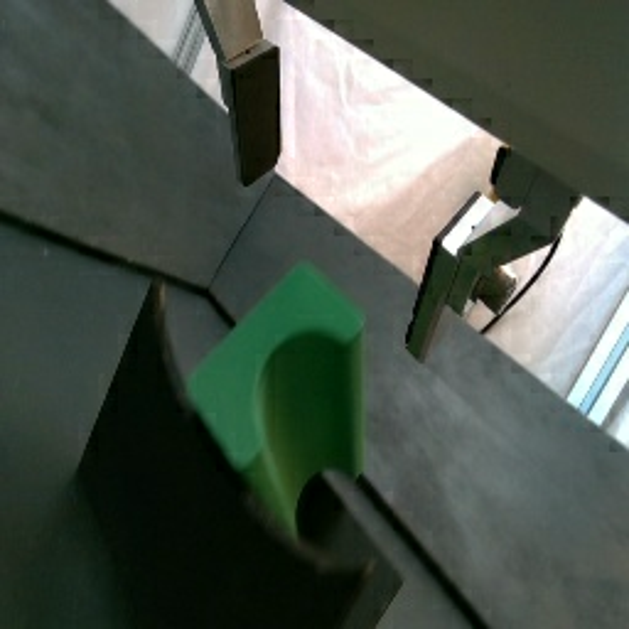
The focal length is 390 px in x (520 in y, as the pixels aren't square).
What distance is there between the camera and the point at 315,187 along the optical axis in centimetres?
65.6

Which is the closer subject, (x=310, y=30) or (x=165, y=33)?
(x=310, y=30)

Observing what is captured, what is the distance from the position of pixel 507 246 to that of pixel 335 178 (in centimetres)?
56.8

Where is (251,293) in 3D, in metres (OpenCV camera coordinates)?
(-0.066, -0.021, 0.463)

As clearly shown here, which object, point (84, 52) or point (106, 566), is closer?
point (106, 566)

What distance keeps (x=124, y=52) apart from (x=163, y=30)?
1.960 ft

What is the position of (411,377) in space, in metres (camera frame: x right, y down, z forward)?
(0.107, 0.046, 0.396)

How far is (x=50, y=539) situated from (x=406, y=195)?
54.4cm

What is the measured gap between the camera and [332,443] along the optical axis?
0.634 ft

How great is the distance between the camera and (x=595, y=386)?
1.426 ft

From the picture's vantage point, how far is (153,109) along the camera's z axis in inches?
16.77

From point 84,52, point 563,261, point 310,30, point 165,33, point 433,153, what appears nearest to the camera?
point 84,52

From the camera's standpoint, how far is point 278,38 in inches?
29.93

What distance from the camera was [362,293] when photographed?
46.5 cm

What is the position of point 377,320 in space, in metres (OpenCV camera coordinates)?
(0.080, 0.003, 0.439)

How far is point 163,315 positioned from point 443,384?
0.309 m

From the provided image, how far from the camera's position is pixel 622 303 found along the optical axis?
1.486ft

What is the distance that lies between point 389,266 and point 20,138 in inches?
15.28

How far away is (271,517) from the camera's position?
0.121 metres

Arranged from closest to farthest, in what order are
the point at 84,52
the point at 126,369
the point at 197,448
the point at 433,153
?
the point at 197,448, the point at 126,369, the point at 84,52, the point at 433,153

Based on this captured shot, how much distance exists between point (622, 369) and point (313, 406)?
17.21 inches

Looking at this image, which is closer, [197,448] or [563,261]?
[197,448]

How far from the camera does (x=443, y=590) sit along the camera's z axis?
291 mm
